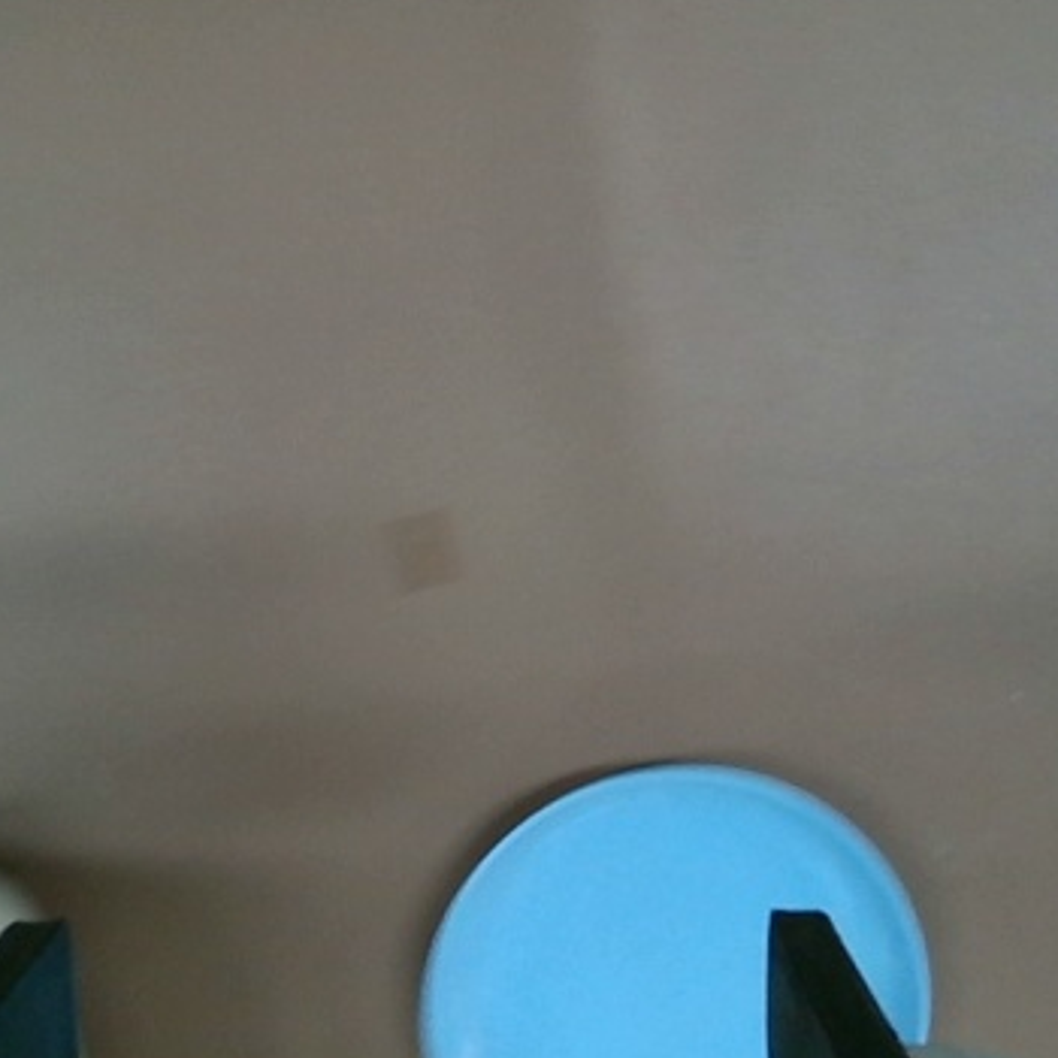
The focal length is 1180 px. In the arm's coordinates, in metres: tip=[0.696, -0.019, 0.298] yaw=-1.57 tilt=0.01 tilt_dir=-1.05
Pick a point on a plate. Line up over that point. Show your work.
Plate: pixel (597, 968)
Where the gripper would land: (469, 593)
Error right in the image: about 0.049 m
Error up in the image: about -0.155 m
Image right, in the arm's axes = (cos(yaw), sin(yaw)) = (cos(-1.57), sin(-1.57)) = (0.001, -1.000)
Image up, in the arm's axes = (-sin(yaw), cos(yaw)) = (1.000, 0.001)
Move = error right * image right + error up * image up = 0.049 * (0.001, -1.000) + (-0.155) * (1.000, 0.001) = (-0.155, -0.049) m
Target = tip + move = (0.696, -0.019) + (-0.155, -0.049) = (0.541, -0.068) m
Distance to move = sqrt((-0.155)^2 + (-0.049)^2) = 0.163 m
Lined up before the move (within 0.02 m)? 0.163 >= 0.02, so no
